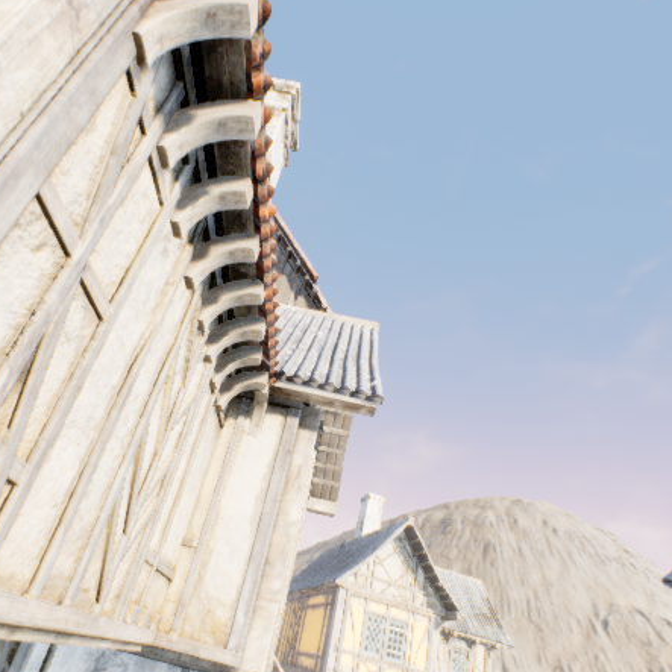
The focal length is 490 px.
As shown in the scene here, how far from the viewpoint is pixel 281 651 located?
19991mm

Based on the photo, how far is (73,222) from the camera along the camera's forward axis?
211cm

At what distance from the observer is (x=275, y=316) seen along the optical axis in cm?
470

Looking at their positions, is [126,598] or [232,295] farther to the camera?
[232,295]

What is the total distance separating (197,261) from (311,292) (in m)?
6.38

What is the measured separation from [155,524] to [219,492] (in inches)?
57.9

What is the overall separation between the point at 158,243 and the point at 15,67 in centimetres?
138

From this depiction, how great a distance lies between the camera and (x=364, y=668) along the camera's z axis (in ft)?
51.6

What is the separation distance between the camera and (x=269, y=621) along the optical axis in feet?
15.2

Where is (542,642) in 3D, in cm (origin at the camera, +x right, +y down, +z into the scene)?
(2848, 4276, 6543)

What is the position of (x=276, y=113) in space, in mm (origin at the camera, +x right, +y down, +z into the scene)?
(-1291, -4528, 10593)

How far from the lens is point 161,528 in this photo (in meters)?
4.08

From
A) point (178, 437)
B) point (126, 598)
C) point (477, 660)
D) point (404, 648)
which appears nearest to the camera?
point (126, 598)

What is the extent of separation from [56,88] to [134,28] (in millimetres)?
626

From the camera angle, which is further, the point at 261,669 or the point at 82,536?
the point at 261,669

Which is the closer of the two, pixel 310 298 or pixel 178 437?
pixel 178 437

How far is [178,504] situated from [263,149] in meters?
3.15

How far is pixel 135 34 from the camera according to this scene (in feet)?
7.57

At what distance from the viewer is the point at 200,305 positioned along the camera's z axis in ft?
13.2

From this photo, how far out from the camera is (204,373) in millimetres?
4539

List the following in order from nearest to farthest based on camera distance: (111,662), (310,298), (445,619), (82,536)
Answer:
(82,536), (111,662), (310,298), (445,619)

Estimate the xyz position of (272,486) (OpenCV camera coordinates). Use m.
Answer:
(-0.74, 1.73, 5.33)

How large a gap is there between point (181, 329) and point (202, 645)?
3115 millimetres
